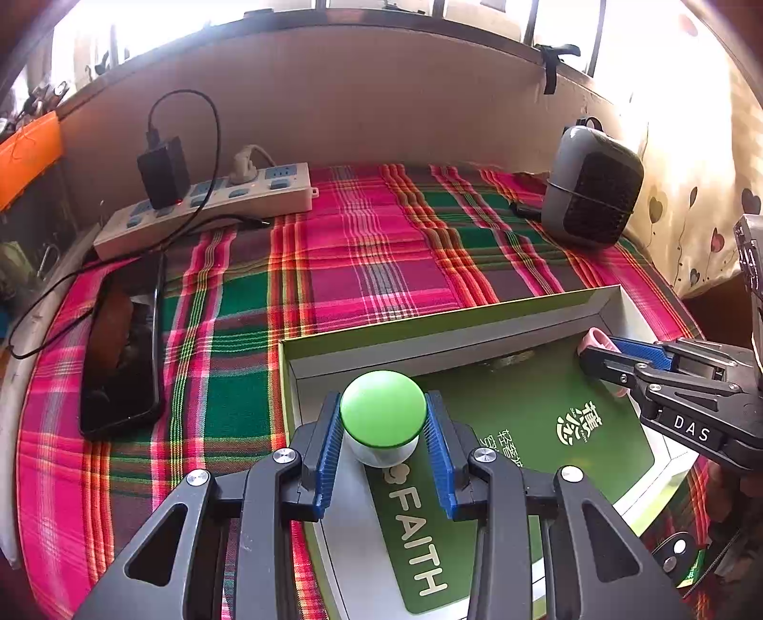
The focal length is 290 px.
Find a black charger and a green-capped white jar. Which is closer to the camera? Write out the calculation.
Black charger: at (161, 170), depth: about 19.2 cm
Green-capped white jar: at (383, 414), depth: about 10.8 cm
Depths: 10.8 < 19.2
Closer: green-capped white jar
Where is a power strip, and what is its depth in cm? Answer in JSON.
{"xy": [205, 205], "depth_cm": 22.4}
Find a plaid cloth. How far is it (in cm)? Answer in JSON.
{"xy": [363, 247], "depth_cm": 22.7}
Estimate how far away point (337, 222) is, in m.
0.25
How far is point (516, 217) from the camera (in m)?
0.29
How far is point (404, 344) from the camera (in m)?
0.15
